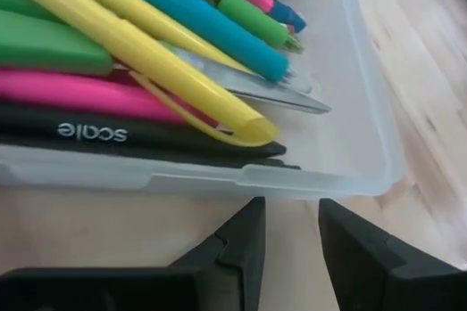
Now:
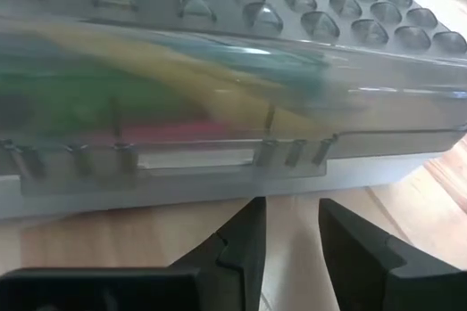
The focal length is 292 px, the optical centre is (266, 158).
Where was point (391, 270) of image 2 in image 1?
on the gripper
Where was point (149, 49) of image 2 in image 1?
out of view
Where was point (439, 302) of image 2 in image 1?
on the gripper
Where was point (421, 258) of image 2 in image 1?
on the gripper
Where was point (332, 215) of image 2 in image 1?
on the gripper
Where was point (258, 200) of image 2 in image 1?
on the gripper
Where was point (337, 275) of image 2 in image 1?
on the gripper
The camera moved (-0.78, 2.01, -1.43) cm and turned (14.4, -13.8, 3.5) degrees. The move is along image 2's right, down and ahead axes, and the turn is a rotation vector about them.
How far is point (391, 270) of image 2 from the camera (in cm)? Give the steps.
Match in image 1: it moves with the camera, so can't triangulate
Depth: about 5.8 cm
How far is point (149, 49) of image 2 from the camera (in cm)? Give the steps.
Match in image 1: out of view, so can't triangulate
Depth: about 7.0 cm
